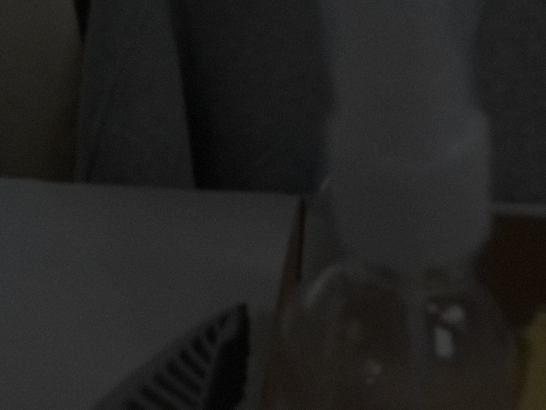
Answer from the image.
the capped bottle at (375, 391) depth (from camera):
9.1 cm
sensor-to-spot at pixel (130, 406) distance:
8.9 cm
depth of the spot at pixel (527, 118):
33.5 cm
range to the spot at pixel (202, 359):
10.3 cm
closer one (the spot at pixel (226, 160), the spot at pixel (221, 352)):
the spot at pixel (221, 352)
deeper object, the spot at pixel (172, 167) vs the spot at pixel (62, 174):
the spot at pixel (62, 174)
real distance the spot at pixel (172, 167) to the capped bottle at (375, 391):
29.5 cm
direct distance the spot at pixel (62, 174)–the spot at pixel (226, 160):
97.2 cm
